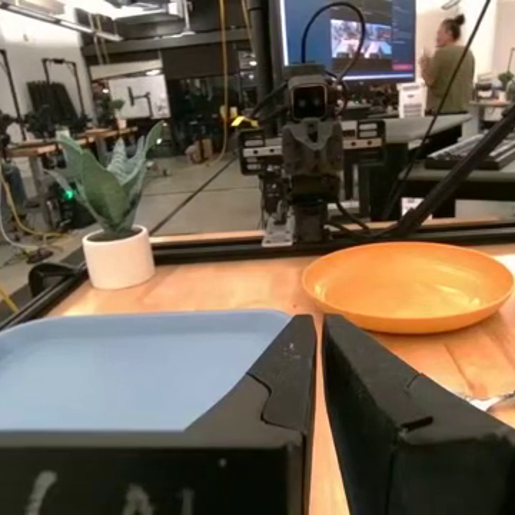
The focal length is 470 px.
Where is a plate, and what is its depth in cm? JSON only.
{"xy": [406, 283], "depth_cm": 61.8}
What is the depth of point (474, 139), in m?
1.27
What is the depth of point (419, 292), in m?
0.59
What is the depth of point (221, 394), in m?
0.42
